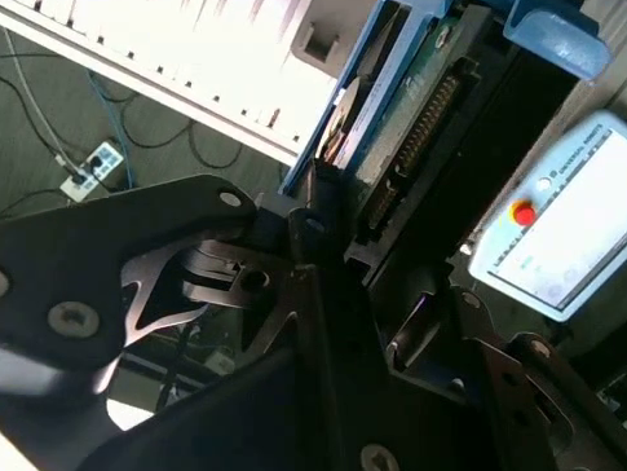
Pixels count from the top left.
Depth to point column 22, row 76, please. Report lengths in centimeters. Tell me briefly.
Roughly 152.5cm.

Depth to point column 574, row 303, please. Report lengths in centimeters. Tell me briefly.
Roughly 81.1cm.

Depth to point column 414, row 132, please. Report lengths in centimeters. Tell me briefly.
Roughly 11.5cm.

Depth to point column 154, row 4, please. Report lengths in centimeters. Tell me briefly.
Roughly 64.8cm.

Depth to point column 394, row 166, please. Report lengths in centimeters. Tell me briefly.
Roughly 11.8cm.

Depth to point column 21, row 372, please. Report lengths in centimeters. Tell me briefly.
Roughly 6.5cm.

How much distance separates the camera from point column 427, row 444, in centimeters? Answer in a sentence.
It's roughly 7.9cm from the lens.

